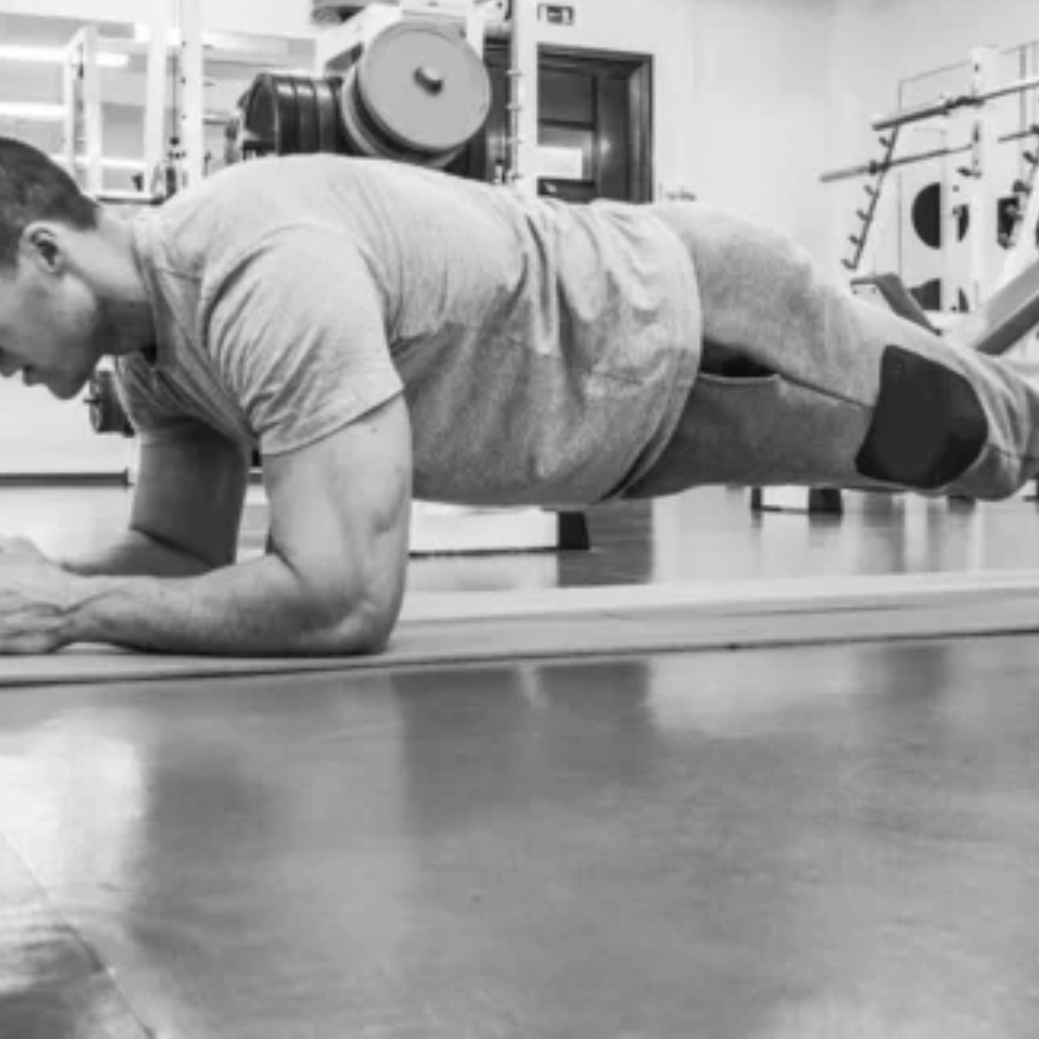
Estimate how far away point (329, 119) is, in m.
3.918
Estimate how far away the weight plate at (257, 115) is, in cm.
388.7
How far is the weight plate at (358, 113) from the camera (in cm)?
381.4
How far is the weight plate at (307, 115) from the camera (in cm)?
390.0
